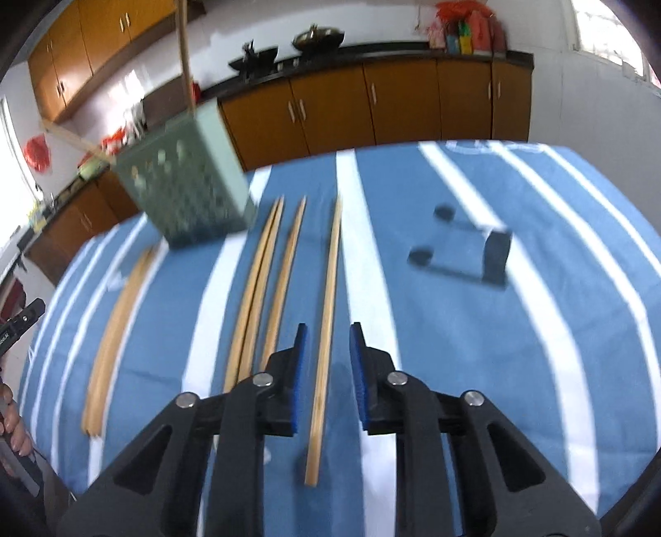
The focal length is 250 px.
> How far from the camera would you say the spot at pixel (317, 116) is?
45.8in
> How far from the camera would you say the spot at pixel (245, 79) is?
46.5in
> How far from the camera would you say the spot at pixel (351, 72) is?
39.1in
